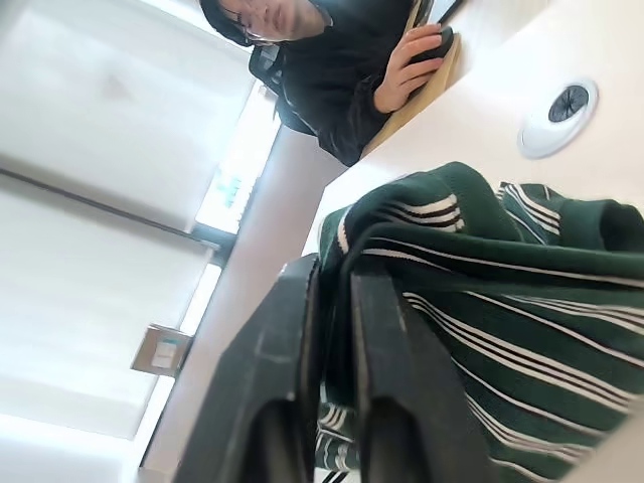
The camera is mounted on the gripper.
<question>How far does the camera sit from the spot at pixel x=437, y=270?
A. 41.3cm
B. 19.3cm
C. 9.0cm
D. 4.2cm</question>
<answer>C.</answer>
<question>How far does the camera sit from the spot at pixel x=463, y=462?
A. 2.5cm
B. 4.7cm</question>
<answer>B.</answer>
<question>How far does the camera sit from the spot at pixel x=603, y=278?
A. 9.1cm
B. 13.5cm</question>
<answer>A.</answer>
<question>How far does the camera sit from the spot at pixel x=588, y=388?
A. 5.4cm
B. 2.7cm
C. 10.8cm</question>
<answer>C.</answer>
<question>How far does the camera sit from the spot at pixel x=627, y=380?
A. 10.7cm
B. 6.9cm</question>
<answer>A.</answer>
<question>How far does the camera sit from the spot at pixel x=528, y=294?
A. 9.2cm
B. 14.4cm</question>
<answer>A.</answer>
